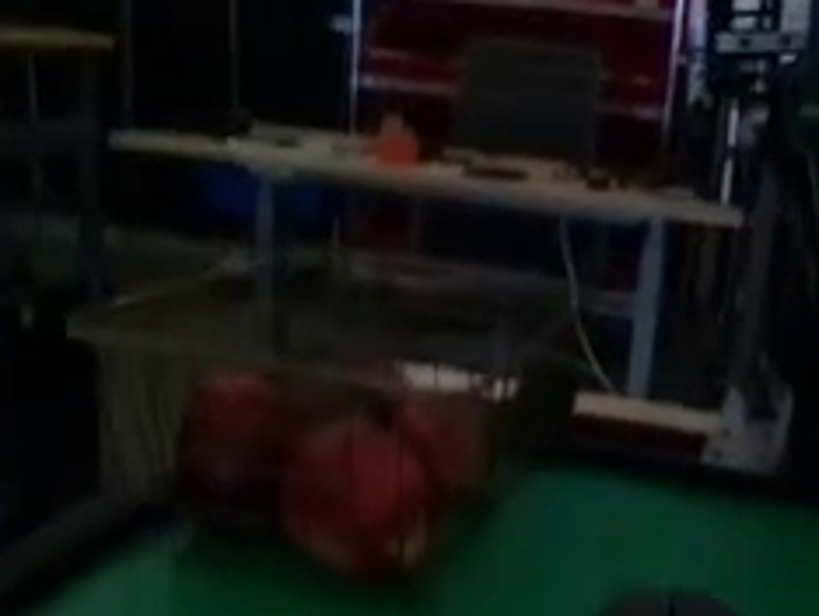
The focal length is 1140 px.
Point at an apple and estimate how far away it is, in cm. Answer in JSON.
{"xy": [355, 477], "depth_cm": 56.1}
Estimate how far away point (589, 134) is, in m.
3.611
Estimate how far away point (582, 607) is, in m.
0.587
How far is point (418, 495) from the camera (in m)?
0.566
